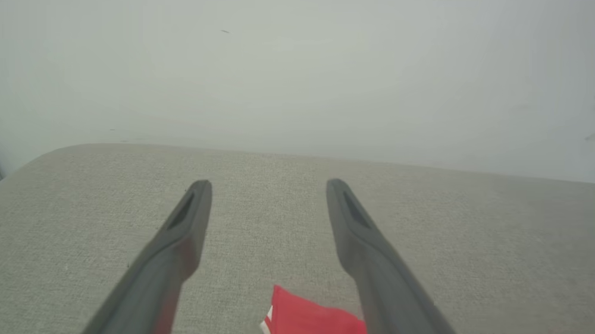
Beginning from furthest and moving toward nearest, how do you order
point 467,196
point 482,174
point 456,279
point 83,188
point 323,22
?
point 323,22 → point 482,174 → point 467,196 → point 83,188 → point 456,279

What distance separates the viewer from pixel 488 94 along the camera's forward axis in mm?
629

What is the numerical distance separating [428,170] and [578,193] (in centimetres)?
23.9

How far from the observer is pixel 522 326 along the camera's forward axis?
253 mm

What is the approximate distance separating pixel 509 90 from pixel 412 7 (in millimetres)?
284

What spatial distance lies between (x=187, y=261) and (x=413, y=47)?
617mm

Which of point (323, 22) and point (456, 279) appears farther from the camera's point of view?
point (323, 22)

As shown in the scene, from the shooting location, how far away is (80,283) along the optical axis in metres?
0.24

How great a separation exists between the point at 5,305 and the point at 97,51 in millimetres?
521

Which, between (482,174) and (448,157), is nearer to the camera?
(482,174)

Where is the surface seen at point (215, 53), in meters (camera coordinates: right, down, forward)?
(-0.164, -0.227, 0.570)

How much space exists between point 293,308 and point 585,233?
0.39 metres

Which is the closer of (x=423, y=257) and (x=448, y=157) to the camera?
(x=423, y=257)

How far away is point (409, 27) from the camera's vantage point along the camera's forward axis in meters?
0.56

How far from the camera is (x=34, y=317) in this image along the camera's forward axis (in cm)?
20.9

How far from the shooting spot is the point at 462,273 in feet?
0.97

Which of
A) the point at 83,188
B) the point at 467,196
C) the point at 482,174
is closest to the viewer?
the point at 83,188

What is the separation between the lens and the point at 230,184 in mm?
389

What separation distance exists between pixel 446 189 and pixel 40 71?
82.1cm

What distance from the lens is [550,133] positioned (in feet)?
2.22

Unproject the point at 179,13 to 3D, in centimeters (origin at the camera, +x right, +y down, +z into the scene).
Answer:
(-22.2, -29.1, 53.1)

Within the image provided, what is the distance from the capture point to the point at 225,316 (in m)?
0.23

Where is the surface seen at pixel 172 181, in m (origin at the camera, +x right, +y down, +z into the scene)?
(-0.169, 0.020, 0.385)
